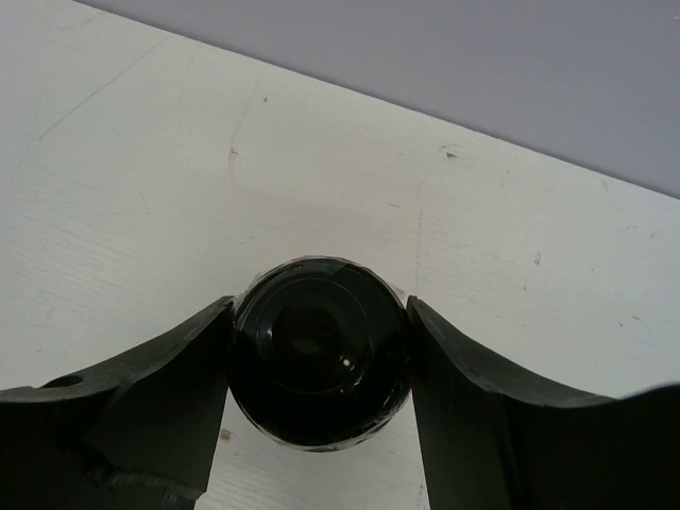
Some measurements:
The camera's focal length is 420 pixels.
* **greater camera distance (point <596, 184>, point <506, 436>):** Point <596, 184>
* **point <118, 24> z distance from camera:** 0.272 metres
* **distance camera to point <440, 231>:** 0.244 metres
* **which farther point <156, 102> or point <407, 333>:** Point <156, 102>
